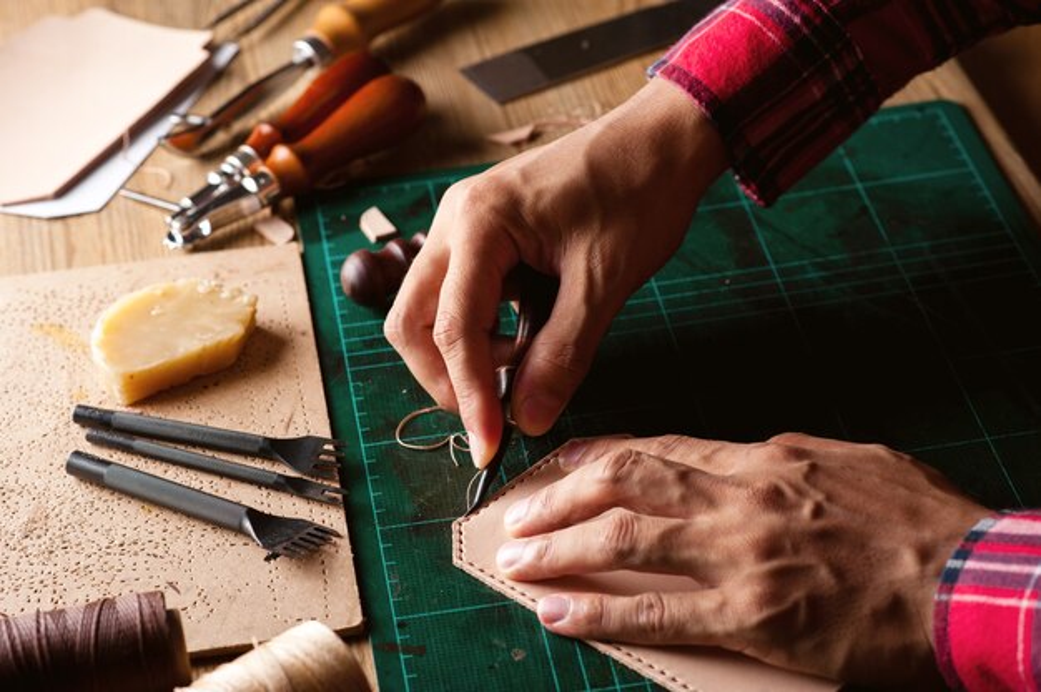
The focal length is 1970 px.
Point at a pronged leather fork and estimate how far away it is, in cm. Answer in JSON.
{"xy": [205, 508], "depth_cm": 76.8}
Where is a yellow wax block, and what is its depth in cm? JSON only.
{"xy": [170, 335], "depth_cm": 82.1}
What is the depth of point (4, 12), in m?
1.02
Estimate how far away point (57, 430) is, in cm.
80.2
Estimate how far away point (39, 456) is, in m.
0.79
